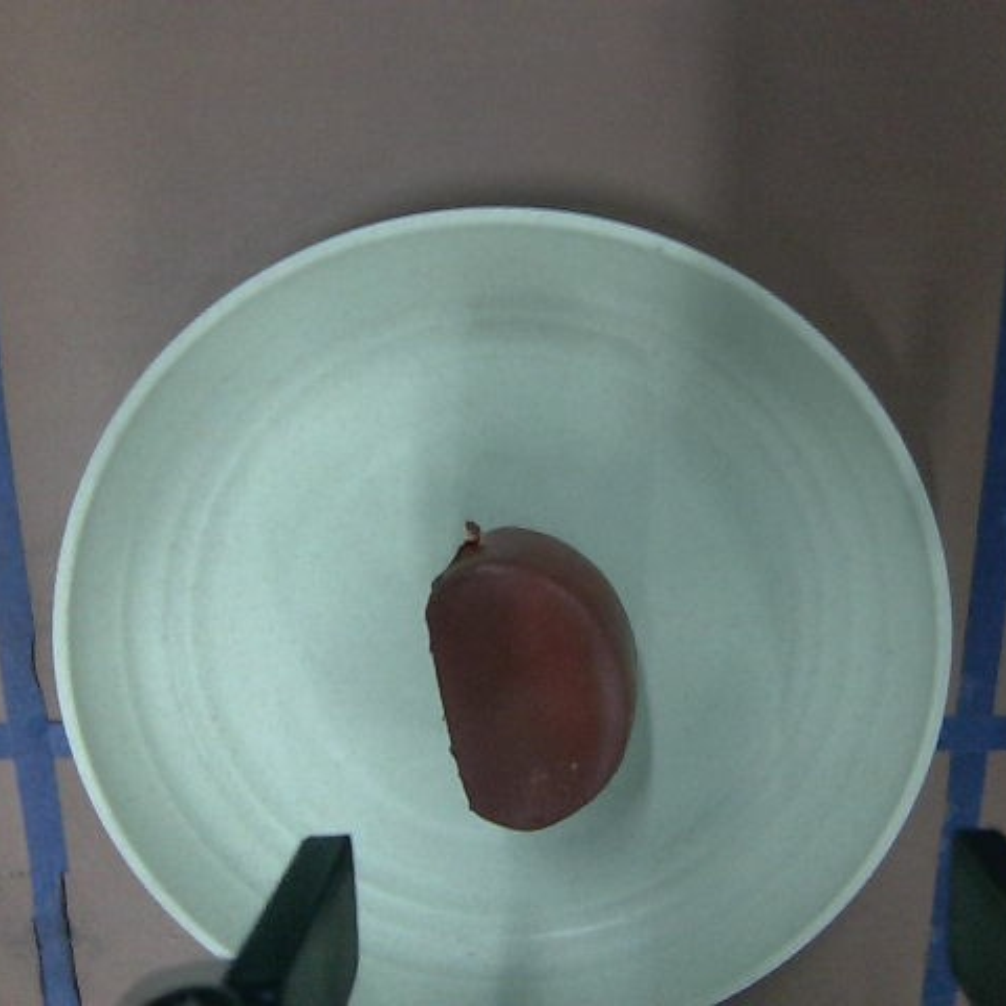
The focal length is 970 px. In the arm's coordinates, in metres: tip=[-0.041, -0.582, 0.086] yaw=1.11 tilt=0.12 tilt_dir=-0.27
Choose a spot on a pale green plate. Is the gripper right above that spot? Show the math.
Pale green plate: at (566, 376)
Spot straight below the gripper: (622, 729)
Gap right in the picture ~ -0.011 m
Gap up in the picture ~ 0.072 m
Picture right, in the arm's axes = (cos(yaw), sin(yaw)) = (cos(1.11), sin(1.11)) = (0.445, 0.896)
Picture up, in the arm's axes = (-sin(yaw), cos(yaw)) = (-0.896, 0.445)
Move = gap right * picture right + gap up * picture up = -0.011 * (0.445, 0.896) + 0.072 * (-0.896, 0.445) = (-0.069, 0.022) m
Goal = tip + move = (-0.041, -0.582) + (-0.069, 0.022) = (-0.110, -0.560) m
Length of the move = sqrt((-0.069)**2 + 0.022**2) = 0.072 m
Lined up (within 0.02 m)? 0.072 >= 0.02, so no
